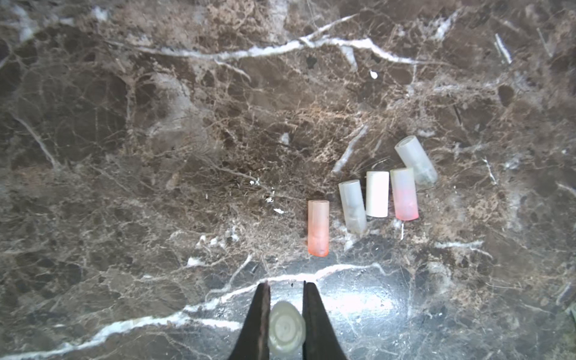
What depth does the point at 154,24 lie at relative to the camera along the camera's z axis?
0.434ft

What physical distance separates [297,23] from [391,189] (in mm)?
137

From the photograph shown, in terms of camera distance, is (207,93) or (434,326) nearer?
(207,93)

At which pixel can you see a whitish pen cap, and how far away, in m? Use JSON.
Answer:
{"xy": [285, 332], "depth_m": 0.065}

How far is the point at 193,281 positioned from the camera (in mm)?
145

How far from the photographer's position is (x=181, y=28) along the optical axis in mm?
135

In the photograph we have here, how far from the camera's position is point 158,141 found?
13.7cm

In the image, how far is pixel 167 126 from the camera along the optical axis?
0.137m

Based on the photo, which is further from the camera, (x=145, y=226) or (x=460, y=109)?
(x=460, y=109)

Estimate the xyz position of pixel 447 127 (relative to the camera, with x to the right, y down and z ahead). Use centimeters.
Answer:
(13.3, -4.0, 16.5)

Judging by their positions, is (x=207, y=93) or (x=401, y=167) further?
(x=401, y=167)

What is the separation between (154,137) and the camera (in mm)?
136

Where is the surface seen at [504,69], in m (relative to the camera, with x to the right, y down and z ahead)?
(0.185, -0.087, 0.170)

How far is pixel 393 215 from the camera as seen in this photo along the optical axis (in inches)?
6.43

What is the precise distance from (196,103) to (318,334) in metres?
0.140

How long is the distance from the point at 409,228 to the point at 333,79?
0.128 meters

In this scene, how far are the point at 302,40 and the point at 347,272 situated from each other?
0.552 ft

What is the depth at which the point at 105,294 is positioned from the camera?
0.452 ft
